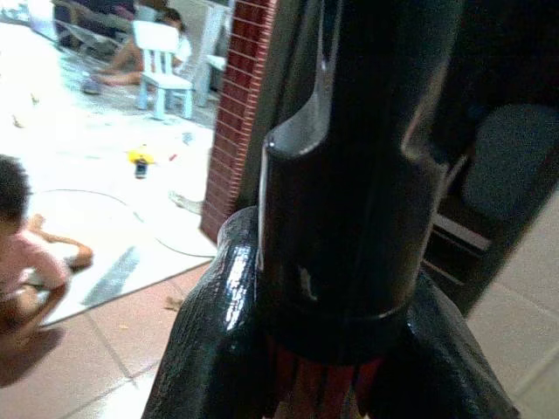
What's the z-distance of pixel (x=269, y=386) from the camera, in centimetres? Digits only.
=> 6.2
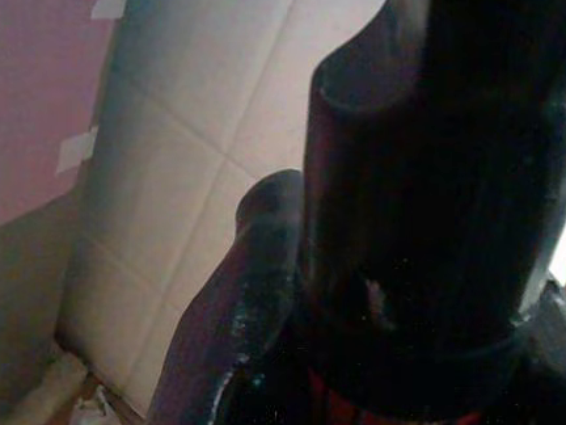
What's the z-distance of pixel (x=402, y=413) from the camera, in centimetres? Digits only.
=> 5.7
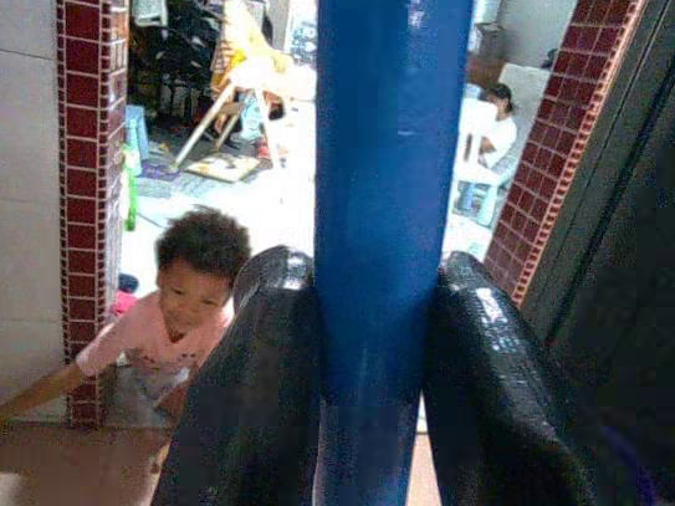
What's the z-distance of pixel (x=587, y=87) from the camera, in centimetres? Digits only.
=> 95.1
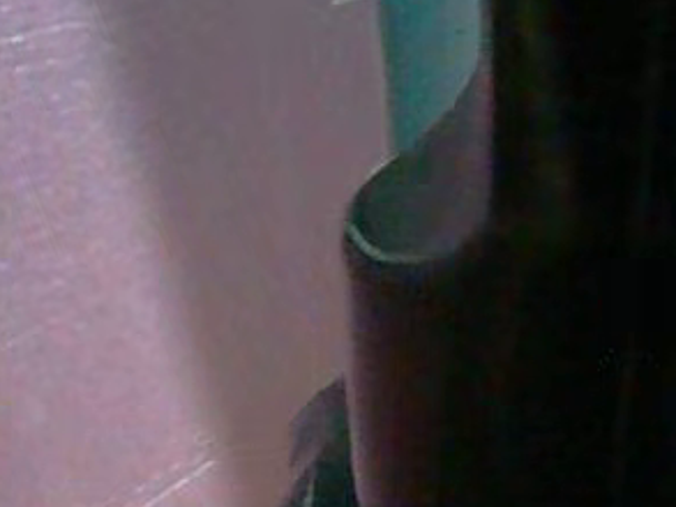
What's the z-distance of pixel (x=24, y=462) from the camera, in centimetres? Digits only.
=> 28.7
